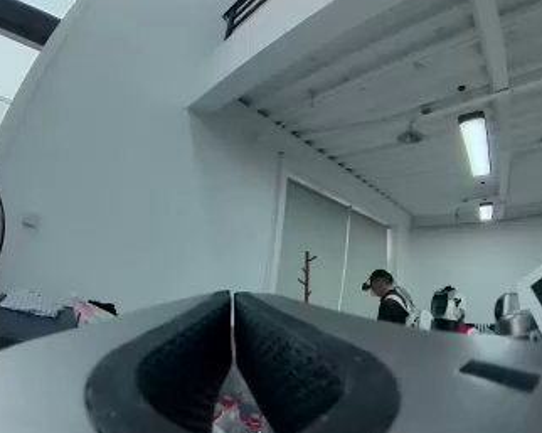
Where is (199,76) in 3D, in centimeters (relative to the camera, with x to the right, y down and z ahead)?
(-64.4, -128.2, 203.6)

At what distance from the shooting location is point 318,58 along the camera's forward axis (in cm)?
182.6

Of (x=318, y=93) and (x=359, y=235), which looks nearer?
(x=318, y=93)

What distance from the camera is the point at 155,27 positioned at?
185.7cm

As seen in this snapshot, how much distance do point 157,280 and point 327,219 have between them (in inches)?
101.90

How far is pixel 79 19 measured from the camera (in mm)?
1343

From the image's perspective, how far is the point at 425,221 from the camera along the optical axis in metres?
5.737

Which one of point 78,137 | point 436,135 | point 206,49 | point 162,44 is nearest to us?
point 78,137

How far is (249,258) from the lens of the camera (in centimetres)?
261.7

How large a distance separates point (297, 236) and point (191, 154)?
1.747 meters

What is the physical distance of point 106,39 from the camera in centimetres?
153.9

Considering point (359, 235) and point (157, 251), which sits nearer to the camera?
point (157, 251)

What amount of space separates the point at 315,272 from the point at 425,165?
2182mm

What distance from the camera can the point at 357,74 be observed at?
197.1 centimetres

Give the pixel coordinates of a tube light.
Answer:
(477, 145)

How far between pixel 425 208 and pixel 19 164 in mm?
6629

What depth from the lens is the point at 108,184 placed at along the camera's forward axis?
1645 millimetres

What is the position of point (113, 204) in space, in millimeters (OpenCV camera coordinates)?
(-1161, -50, 1677)
